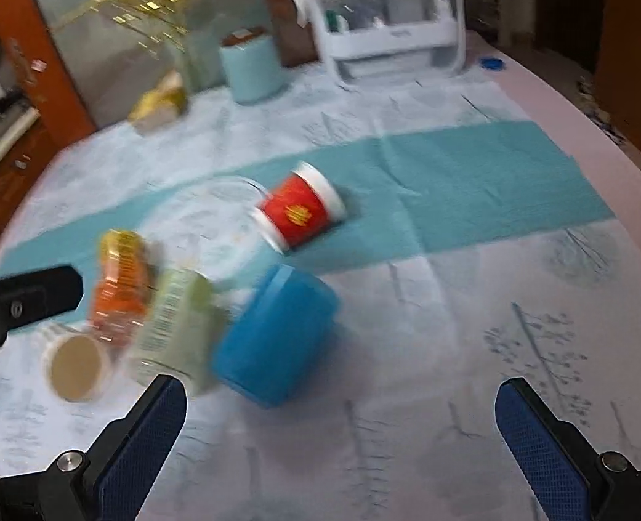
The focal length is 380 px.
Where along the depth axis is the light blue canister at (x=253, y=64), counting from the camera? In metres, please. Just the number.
0.633
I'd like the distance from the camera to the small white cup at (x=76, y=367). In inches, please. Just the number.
12.5
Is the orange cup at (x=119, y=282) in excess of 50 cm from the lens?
Nope
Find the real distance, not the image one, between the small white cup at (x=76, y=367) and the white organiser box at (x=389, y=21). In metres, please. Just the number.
0.697
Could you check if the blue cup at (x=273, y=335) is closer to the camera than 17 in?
Yep
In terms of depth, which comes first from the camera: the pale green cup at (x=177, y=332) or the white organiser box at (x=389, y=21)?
pale green cup
